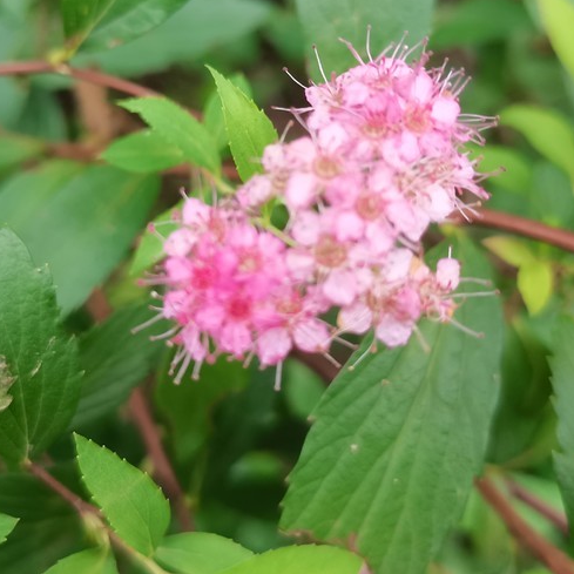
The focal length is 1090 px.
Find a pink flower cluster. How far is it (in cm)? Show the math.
Location: (331, 222)
Edges: (176, 372), (460, 88)
Span in pixels = sqrt((460 - 176)^2 + (372 - 88)^2) = 402 px
Actual span: about 4.9 cm
Distance = focal length * actual span / span in pixels = 1090 * 4.9 / 402 = 13.3 cm
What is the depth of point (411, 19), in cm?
16.9
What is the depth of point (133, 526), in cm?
13.4
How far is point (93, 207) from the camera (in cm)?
17.5
